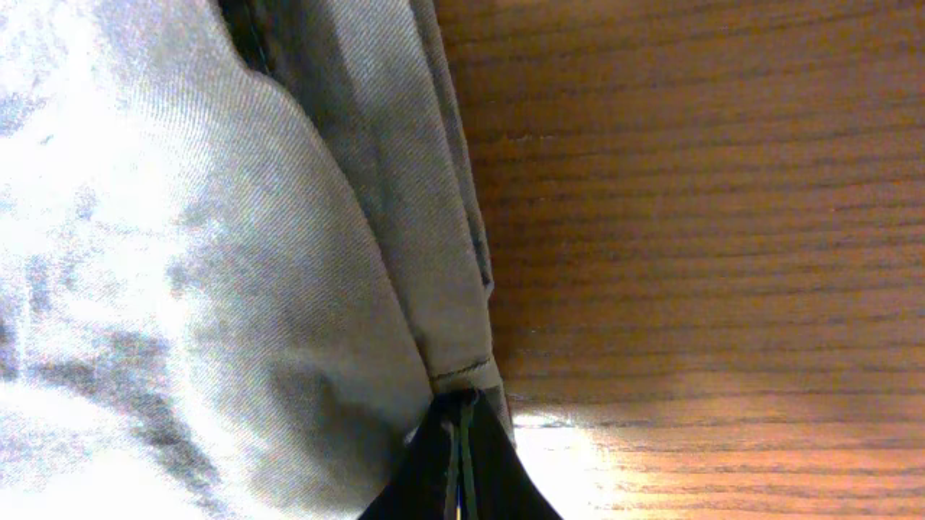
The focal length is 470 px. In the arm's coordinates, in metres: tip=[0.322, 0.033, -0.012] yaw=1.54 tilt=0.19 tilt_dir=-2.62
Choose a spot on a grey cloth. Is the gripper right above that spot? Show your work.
Grey cloth: at (246, 272)
Where the gripper would land: (458, 424)
Error right in the image ≈ -0.041 m
Error up in the image ≈ 0.033 m
Image right, in the arm's axes = (cos(yaw), sin(yaw)) = (cos(1.54), sin(1.54)) = (0.031, 1.000)
Image up, in the arm's axes = (-sin(yaw), cos(yaw)) = (-1.000, 0.031)
Move = error right × image right + error up × image up = -0.041 × (0.031, 1.000) + 0.033 × (-1.000, 0.031) = (-0.034, -0.040) m
New position = tip + move = (0.322, 0.033) + (-0.034, -0.040) = (0.288, -0.007) m
Length of the move = √((-0.034)² + (-0.040)²) = 0.052 m
Lined up (within 0.02 m)? 0.052 ≥ 0.02, so no
